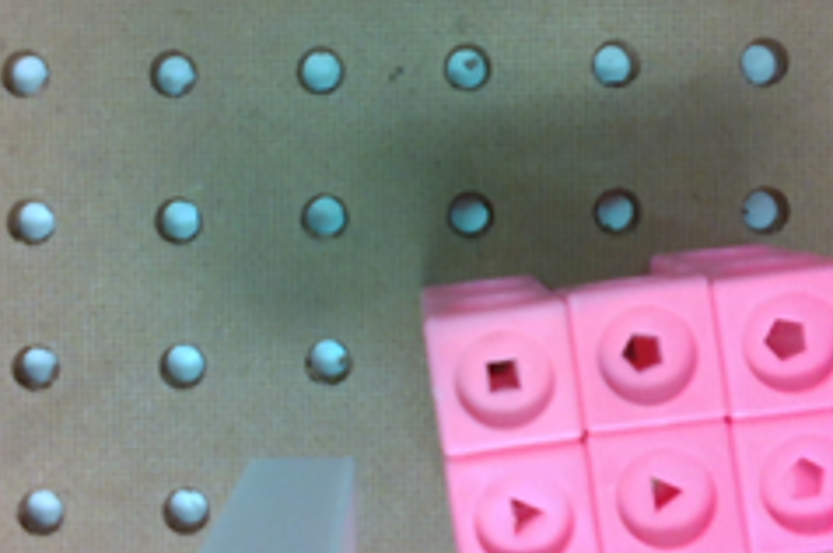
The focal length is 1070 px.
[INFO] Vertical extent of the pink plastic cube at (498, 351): 4 centimeters.
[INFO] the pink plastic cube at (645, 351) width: 2 centimeters.
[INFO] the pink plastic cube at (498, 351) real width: 2 centimeters.
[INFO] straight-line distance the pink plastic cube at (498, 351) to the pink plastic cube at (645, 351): 2 centimeters.
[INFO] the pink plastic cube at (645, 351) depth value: 15 centimeters.
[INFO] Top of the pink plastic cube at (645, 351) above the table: 4 centimeters.
